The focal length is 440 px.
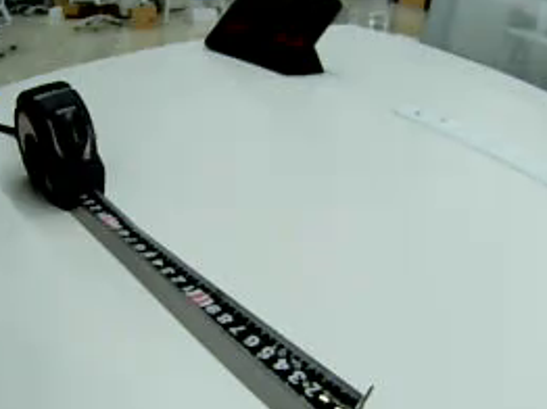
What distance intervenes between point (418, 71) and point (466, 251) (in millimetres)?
487

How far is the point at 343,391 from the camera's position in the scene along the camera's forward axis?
0.181 metres

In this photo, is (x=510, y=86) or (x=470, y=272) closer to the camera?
(x=470, y=272)

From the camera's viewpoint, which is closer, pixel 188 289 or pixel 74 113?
pixel 188 289

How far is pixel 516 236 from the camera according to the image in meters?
0.324

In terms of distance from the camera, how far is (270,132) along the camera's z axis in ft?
1.404

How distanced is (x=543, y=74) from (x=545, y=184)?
78.9 cm

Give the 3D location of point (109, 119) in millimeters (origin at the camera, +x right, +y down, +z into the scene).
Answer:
(-169, -91, 434)

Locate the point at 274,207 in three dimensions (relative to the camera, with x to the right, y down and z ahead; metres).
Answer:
(0.001, 0.002, 0.321)

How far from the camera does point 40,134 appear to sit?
0.282 m

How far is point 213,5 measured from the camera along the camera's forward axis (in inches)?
181.53

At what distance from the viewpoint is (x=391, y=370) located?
21.0 cm

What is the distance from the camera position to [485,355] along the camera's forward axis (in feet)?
0.726

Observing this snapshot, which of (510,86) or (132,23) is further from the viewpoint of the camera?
(132,23)

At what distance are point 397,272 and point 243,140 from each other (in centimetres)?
19.9

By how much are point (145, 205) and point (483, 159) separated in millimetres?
345

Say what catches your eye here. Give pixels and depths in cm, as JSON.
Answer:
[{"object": "case", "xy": [59, 142], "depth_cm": 28.1}]

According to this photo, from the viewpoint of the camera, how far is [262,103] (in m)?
0.495
